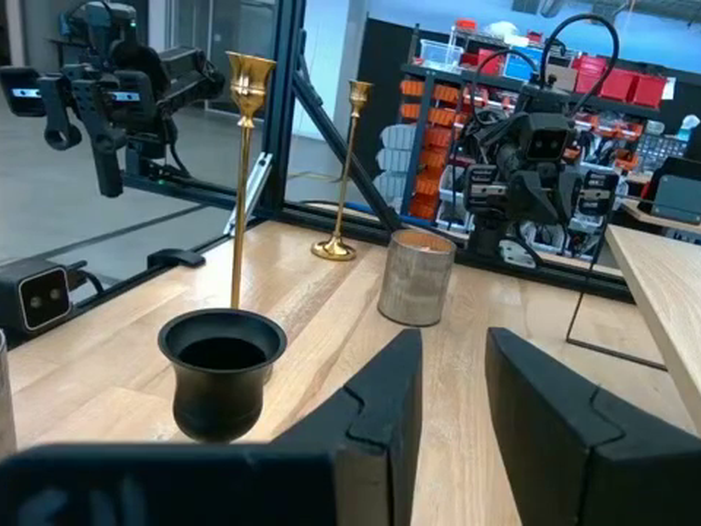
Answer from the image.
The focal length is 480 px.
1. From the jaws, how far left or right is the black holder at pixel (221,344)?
About 7cm to the left, I think.
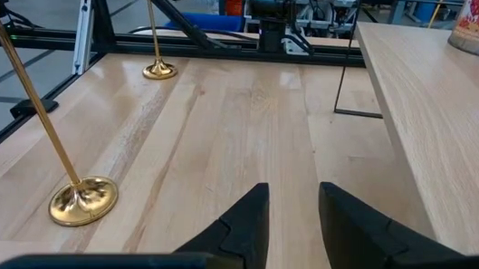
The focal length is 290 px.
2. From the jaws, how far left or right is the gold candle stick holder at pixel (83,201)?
About 20cm to the left, I think.
